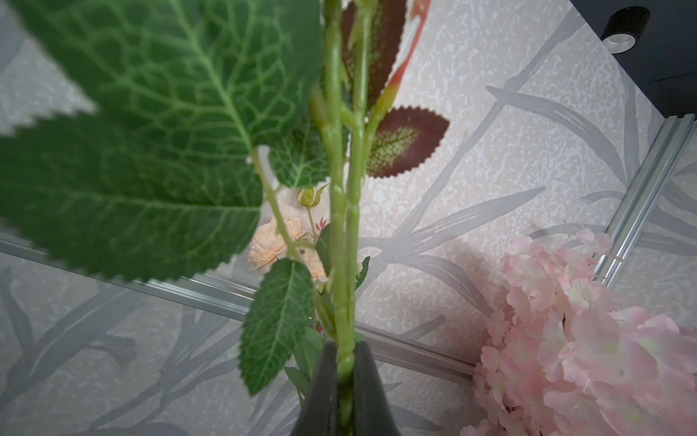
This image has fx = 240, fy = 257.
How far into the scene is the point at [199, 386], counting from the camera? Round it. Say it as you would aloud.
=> Thirty-four centimetres
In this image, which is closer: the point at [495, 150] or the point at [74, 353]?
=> The point at [74, 353]
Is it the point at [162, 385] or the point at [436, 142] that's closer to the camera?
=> The point at [436, 142]
